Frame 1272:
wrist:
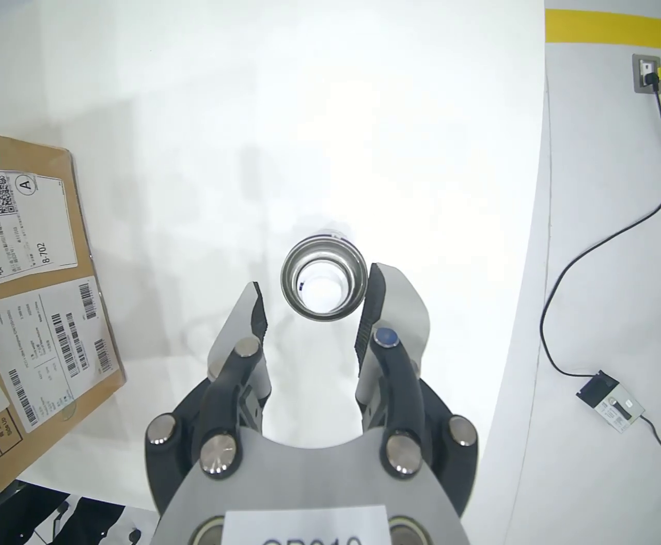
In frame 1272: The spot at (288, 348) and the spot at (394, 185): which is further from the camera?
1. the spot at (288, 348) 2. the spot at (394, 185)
1
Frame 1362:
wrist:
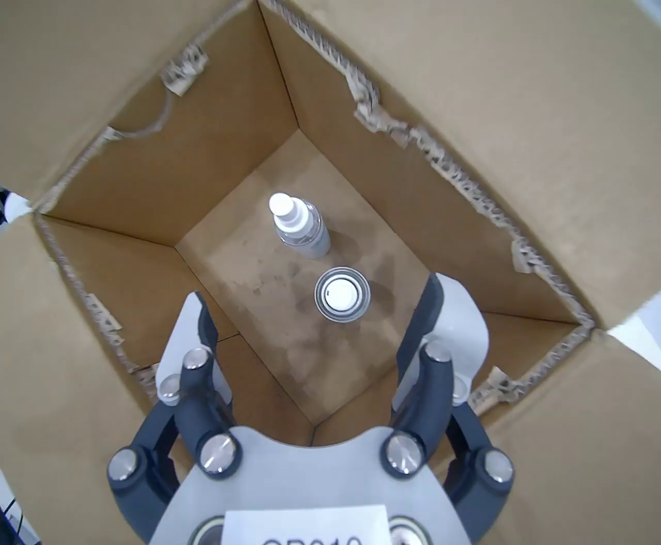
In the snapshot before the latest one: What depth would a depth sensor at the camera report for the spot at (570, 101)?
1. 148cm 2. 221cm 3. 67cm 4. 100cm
3
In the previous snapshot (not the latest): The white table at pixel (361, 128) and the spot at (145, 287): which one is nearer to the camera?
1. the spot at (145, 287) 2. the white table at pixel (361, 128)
2
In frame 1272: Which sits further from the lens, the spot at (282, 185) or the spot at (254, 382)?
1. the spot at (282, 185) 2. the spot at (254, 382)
1
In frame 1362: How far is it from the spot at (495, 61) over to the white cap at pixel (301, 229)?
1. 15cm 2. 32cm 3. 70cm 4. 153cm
1
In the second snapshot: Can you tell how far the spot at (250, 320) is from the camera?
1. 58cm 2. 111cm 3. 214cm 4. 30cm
4
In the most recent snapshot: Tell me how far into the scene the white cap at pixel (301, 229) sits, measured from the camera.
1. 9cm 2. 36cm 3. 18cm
3
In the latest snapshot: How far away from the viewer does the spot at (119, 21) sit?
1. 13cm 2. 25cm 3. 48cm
1
